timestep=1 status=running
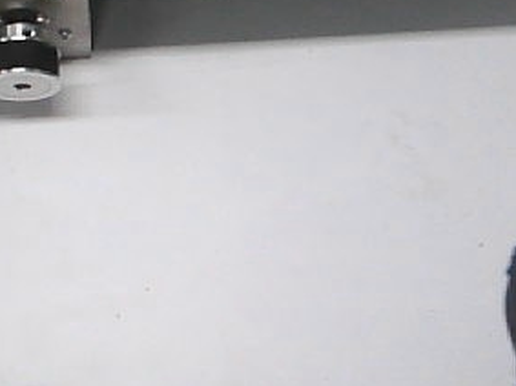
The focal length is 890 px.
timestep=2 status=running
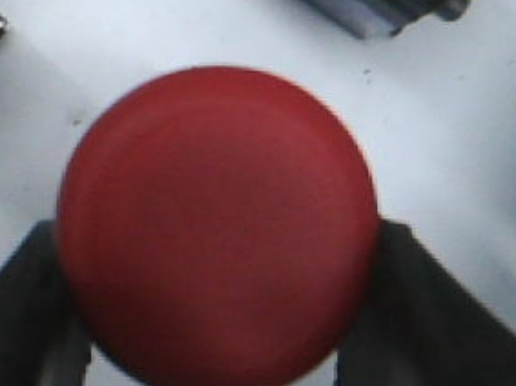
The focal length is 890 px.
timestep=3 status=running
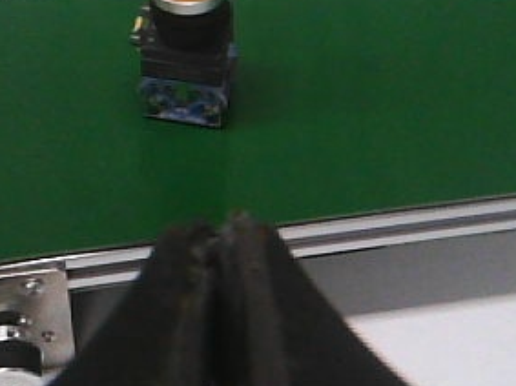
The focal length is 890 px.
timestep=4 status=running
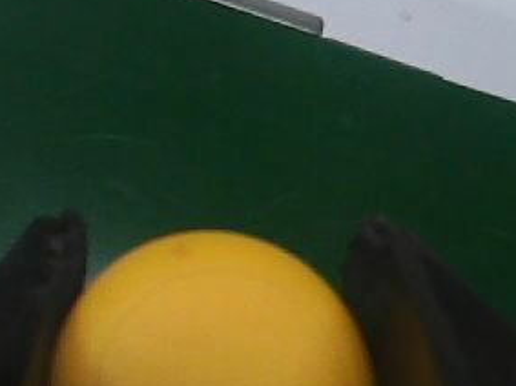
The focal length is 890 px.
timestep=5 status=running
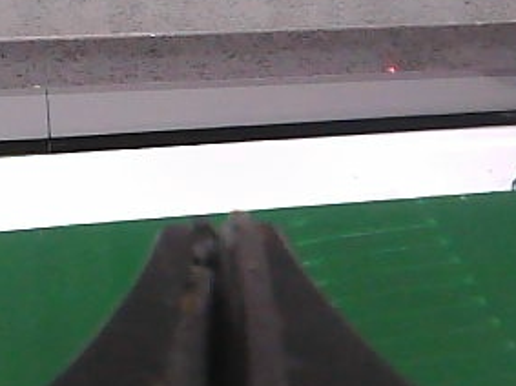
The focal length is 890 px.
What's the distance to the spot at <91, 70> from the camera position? 60.9 centimetres
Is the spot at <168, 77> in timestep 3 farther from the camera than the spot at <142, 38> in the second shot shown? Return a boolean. true
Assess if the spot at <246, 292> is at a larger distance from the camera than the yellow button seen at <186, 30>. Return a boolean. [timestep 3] false
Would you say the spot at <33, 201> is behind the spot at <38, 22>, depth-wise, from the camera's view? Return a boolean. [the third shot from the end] false
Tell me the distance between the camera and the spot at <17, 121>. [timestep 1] 34.3 centimetres
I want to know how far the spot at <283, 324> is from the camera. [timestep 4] 10.6 centimetres
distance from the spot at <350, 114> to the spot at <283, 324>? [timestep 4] 10.1 centimetres
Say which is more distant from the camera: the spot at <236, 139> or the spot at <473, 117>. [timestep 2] the spot at <473, 117>
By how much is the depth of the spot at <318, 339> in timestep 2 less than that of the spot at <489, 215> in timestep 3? 23.9 centimetres
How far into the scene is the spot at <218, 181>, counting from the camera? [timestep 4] 18.5 centimetres
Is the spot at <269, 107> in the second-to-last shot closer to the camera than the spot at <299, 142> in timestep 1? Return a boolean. true
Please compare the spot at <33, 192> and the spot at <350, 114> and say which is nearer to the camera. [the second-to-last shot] the spot at <33, 192>
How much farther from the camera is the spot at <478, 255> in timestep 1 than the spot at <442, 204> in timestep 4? 15.0 centimetres
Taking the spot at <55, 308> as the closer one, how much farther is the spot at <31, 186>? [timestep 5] 19.1 centimetres
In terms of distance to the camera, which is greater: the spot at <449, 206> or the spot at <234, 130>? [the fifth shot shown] the spot at <234, 130>
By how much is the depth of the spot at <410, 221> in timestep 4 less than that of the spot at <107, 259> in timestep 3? 12.5 centimetres
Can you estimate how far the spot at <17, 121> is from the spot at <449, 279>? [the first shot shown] 17.5 centimetres
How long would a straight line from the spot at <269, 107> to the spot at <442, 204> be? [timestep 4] 4.4 centimetres
